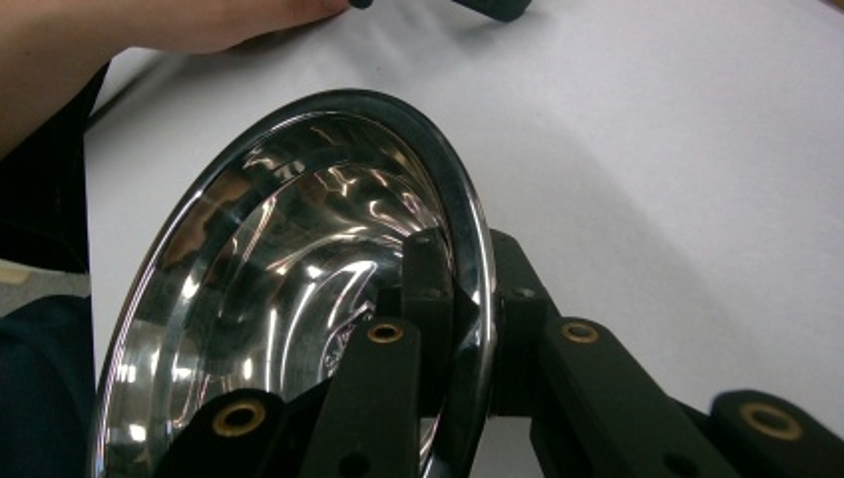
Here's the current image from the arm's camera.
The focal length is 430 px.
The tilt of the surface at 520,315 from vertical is 53°.
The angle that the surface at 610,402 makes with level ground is 54°.
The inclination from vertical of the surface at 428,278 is 40°.
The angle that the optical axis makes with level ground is 59°.
